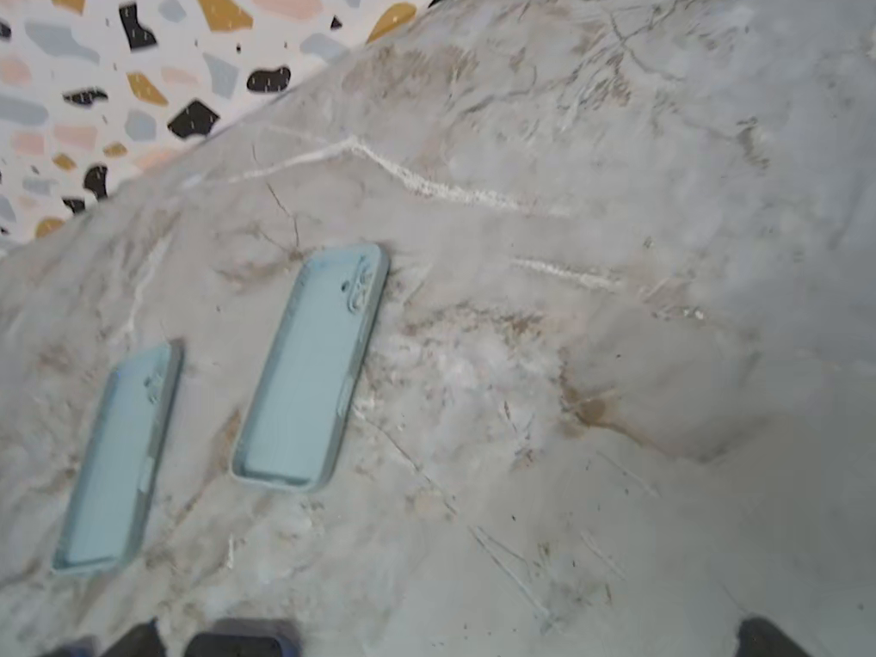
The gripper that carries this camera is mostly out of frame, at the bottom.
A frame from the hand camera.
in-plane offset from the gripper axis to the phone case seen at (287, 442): Left by 0.099 m / down by 0.125 m
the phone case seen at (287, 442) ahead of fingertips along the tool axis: 0.214 m
